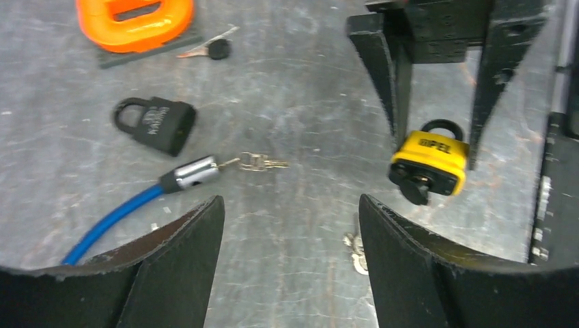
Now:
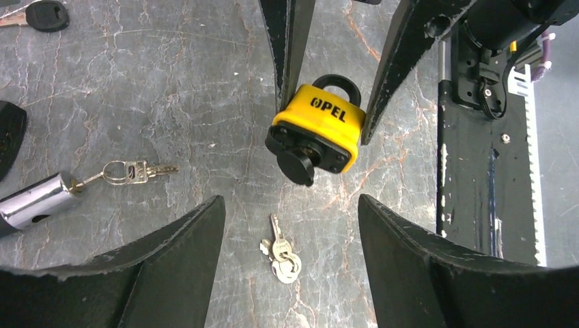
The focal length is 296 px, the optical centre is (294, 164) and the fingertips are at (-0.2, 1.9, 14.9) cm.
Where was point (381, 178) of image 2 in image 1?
[466, 199]
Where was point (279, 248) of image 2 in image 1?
[359, 242]
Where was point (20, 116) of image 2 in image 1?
[193, 115]
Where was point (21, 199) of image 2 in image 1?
[188, 168]
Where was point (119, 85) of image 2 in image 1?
[256, 98]
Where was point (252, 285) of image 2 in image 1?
[332, 269]
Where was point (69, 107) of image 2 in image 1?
[221, 111]
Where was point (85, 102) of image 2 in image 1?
[232, 108]
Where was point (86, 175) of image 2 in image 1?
[226, 159]
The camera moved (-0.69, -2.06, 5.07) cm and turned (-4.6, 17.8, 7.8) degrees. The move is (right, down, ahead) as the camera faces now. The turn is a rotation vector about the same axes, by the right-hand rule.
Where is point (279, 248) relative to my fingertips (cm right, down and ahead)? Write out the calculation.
In image 1: (359, 242)
Lens distortion: small
Corrected for the turn = (359, 242) rotated by (4.6, -17.8, -7.8) degrees = (274, 212)
Disparity in y = 212 - 248 = -36 px
Pixels from centre = 212 - 164 = 48 px
Depth = (focal length * move down - pixels from centre * move ahead) / disparity = (296 * (-2.06) - 48 * 5.07) / (-36) = (-609.76 - 243.36) / (-36) = -853.12 / (-36) = 23.7 cm
Right of the camera = (x - centre x) * depth / focal length = (279 - 294) * 23.7 / 296 = -1.2 cm
Down from the camera = (y - centre y) * depth / focal length = (248 - 164) * 23.7 / 296 = 6.7 cm
Offset = (right, down, depth) - fingertips = (-1.2, 6.7, 23.7) - (-0.2, 1.9, 14.9) = (-1.0, 4.8, 8.8) cm
Would closing now pinch that exact spot? no
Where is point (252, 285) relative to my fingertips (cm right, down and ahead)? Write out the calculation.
In image 1: (332, 269)
Lens distortion: small
Corrected for the turn = (332, 269) rotated by (4.6, -17.8, -7.8) degrees = (252, 243)
Disparity in y = 243 - 285 = -42 px
Pixels from centre = 243 - 164 = 79 px
Depth = (focal length * move down - pixels from centre * move ahead) / disparity = (296 * (-2.06) - 79 * 5.07) / (-42) = (-609.76 - 400.53) / (-42) = -1010.29 / (-42) = 24.1 cm
Right of the camera = (x - centre x) * depth / focal length = (252 - 294) * 24.1 / 296 = -3.4 cm
Down from the camera = (y - centre y) * depth / focal length = (285 - 164) * 24.1 / 296 = 9.9 cm
Offset = (right, down, depth) - fingertips = (-3.4, 9.9, 24.1) - (-0.2, 1.9, 14.9) = (-3.2, 8.0, 9.2) cm
Would closing now pinch that exact spot? no
